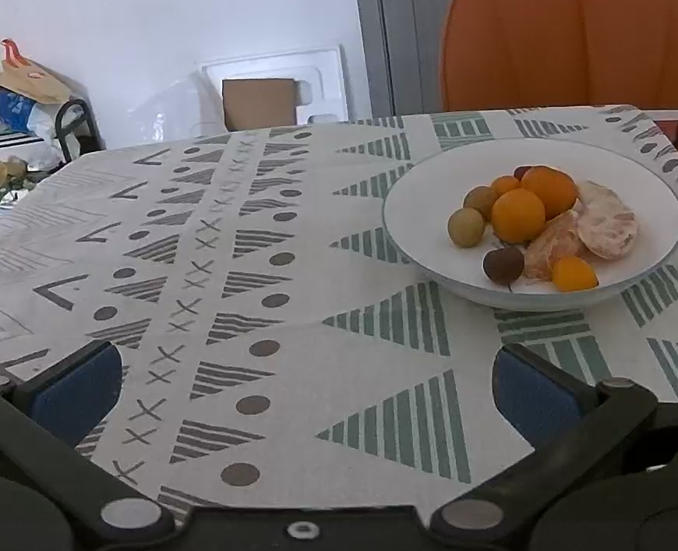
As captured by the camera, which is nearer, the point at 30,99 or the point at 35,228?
the point at 35,228

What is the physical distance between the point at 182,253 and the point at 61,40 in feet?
5.860

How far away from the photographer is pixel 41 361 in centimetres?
36.5

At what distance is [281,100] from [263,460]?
1661 mm

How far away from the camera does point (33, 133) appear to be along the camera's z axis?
1759 mm

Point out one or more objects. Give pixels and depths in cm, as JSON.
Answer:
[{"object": "plate", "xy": [412, 199], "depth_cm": 41.8}, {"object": "dark brown fruit", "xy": [503, 266], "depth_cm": 35.5}]

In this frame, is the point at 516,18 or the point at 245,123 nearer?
the point at 516,18

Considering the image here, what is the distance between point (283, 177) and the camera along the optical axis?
538mm

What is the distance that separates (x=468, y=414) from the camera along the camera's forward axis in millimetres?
291

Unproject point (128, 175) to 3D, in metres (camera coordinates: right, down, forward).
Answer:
(-0.231, -0.107, 0.607)

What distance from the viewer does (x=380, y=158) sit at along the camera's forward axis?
54.1 cm

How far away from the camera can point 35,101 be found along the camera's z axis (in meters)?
1.747

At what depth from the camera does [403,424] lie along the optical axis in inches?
11.48

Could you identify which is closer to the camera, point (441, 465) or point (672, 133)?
point (441, 465)

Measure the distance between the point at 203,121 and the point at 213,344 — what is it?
1497 mm

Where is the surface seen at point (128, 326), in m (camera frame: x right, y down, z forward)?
(-0.146, 0.038, 0.389)

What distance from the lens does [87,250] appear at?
1.540 feet

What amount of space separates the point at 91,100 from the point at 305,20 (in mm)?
847
